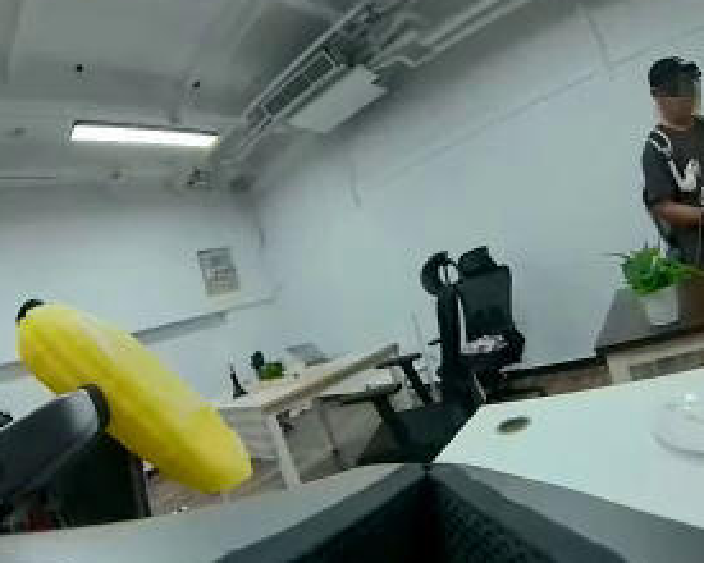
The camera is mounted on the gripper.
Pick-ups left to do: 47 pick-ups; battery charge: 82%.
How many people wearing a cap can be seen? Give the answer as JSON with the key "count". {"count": 1}
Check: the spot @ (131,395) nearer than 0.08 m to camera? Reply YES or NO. NO.
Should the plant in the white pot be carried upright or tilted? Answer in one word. Upright
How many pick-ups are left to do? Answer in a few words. 47 pick-ups
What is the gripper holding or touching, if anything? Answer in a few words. A long yellow object with a dark tip
